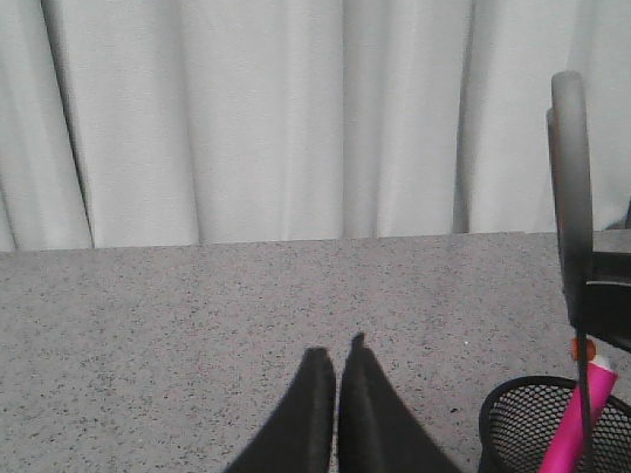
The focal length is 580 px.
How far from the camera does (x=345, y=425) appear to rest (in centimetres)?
9.4

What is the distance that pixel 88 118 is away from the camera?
0.538 meters

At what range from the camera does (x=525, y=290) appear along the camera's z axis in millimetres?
572

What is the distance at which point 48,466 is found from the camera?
1.204ft

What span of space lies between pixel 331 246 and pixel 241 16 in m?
0.250

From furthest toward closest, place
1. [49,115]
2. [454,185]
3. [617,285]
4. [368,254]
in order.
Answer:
[454,185], [368,254], [49,115], [617,285]

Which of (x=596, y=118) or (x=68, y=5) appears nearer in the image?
(x=68, y=5)

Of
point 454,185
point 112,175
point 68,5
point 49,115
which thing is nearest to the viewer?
point 68,5

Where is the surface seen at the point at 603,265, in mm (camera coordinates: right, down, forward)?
(117, 12, 232)

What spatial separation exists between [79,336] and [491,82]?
1.535 feet

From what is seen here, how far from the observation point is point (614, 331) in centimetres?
22.1

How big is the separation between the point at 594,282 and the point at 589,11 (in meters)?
0.478

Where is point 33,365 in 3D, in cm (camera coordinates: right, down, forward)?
(-21.0, 9.6, 44.5)

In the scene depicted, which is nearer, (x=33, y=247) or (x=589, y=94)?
(x=33, y=247)

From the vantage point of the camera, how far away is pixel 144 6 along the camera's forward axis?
1.660 feet

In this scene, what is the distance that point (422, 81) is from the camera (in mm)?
585

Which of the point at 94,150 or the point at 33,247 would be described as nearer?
the point at 94,150

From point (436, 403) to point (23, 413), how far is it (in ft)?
0.937

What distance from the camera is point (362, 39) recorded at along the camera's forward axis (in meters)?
0.575

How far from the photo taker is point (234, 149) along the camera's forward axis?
60.7 cm

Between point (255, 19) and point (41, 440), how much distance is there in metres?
0.393

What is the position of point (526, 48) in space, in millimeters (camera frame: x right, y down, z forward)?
(218, -194, 587)

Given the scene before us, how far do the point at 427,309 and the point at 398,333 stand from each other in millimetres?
48
